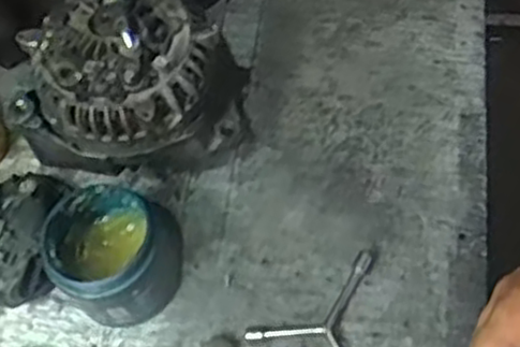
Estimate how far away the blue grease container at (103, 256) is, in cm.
65.9
